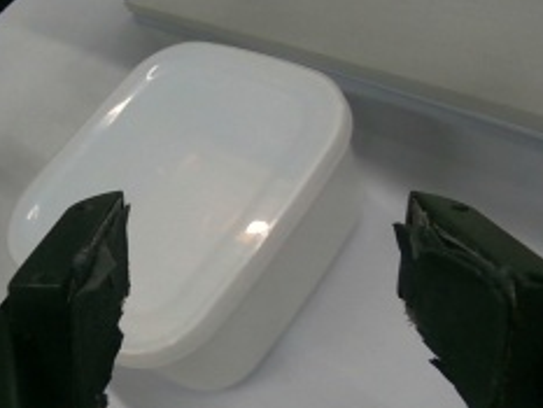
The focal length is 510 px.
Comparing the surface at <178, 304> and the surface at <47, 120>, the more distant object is the surface at <47, 120>.
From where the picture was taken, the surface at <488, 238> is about 84mm away.
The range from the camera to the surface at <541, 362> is 75mm.
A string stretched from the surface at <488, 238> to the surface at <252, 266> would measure 87mm.
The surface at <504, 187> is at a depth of 214mm.
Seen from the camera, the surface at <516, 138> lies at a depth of 222mm.
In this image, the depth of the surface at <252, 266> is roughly 160mm.
